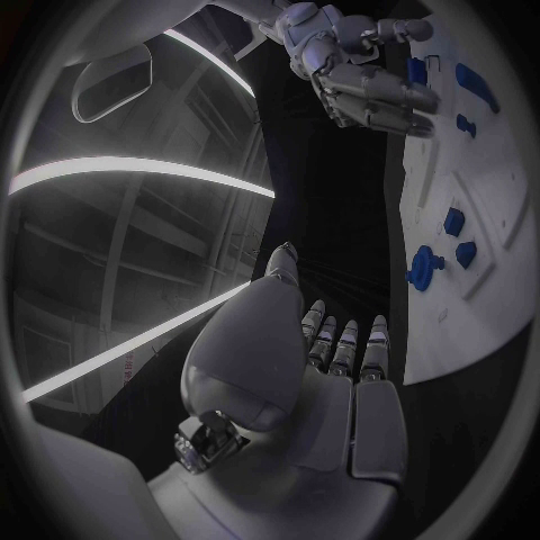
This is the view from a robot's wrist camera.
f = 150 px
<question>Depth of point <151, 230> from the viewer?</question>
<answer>About 1.63m</answer>
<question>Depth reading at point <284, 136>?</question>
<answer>About 1.25m</answer>
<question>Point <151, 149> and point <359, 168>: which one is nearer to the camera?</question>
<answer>Point <359, 168></answer>
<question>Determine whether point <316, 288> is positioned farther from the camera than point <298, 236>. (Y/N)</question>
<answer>N</answer>
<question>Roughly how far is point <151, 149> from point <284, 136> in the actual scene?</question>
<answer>About 1.78m</answer>
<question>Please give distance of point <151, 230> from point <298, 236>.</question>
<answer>About 1.91m</answer>
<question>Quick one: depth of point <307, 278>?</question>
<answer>About 1.35m</answer>
